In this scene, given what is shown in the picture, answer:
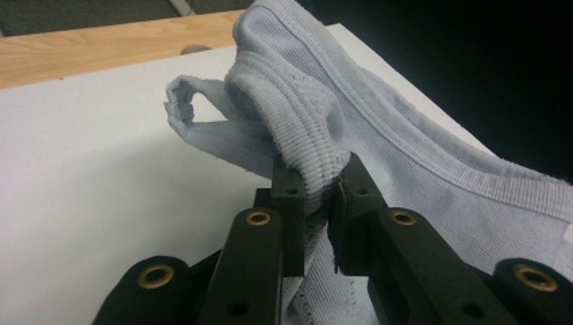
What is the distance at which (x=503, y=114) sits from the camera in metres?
0.463

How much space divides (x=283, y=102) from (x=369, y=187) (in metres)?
0.040

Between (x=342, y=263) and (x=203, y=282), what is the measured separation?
0.130 ft

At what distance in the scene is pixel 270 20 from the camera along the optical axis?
0.395 ft

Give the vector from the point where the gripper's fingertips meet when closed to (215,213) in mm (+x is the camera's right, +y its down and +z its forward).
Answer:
(-65, 32, 117)

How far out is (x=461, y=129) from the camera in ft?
1.333

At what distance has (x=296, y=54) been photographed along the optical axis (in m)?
0.128

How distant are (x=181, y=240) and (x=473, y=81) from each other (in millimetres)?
512

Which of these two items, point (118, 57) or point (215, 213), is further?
point (118, 57)

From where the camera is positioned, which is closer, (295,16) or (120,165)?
(295,16)

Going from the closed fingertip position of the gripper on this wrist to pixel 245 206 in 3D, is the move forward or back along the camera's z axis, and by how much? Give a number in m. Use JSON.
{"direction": "forward", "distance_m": 0.128}

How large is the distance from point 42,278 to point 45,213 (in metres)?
0.044

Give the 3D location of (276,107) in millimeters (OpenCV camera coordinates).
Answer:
(-3, -18, 97)

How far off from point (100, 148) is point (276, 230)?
222mm

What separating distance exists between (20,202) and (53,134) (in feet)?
0.196

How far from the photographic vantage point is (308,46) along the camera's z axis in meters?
0.130

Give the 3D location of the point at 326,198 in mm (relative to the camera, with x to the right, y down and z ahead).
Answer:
(13, 11, 95)

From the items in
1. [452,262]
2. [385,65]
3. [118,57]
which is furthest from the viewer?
[385,65]

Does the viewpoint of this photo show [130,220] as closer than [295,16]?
No

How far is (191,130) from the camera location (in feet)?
0.415

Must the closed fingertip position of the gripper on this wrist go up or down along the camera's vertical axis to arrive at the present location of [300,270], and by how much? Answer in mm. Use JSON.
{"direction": "down", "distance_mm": 23}

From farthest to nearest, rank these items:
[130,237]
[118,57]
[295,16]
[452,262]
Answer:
[118,57], [130,237], [295,16], [452,262]

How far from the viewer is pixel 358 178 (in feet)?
0.295

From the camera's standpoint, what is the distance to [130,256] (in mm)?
194

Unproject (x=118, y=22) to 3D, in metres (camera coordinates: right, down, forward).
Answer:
(-0.734, -0.614, 1.269)

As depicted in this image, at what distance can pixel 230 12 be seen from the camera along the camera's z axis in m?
0.446

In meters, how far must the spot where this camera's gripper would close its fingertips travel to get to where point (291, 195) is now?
0.035
